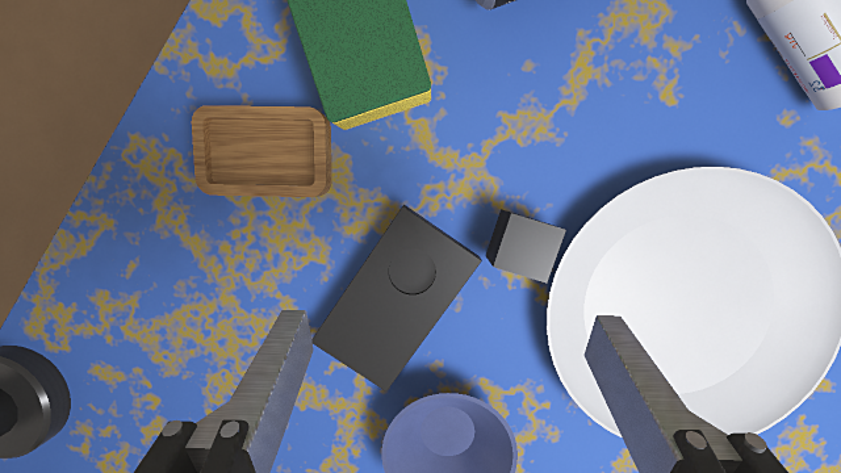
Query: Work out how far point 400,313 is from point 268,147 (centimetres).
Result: Around 15.5 cm.
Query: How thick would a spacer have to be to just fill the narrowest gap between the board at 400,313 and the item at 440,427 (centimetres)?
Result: Around 2.0 cm.
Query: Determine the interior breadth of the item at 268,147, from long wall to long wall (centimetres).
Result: Around 4.6 cm.
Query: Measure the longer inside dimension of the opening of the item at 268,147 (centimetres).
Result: Around 7.9 cm.
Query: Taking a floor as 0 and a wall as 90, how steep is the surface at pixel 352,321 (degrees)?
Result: Around 0 degrees.
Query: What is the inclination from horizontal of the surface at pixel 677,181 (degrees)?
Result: Around 37 degrees.
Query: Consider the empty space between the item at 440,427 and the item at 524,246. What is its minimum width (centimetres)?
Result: Around 9.7 cm.
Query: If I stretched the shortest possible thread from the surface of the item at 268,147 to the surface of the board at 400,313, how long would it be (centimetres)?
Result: Around 5.3 cm.
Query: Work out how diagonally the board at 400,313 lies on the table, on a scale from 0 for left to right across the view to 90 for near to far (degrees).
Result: Around 55 degrees.
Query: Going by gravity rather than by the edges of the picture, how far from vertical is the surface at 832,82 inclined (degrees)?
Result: Around 24 degrees.
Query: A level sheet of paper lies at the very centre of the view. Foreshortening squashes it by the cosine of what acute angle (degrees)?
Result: Around 8 degrees.
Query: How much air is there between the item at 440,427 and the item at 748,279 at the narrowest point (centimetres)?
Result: Around 5.0 cm.
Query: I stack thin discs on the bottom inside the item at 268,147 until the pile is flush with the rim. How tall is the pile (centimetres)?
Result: Around 0.8 cm.
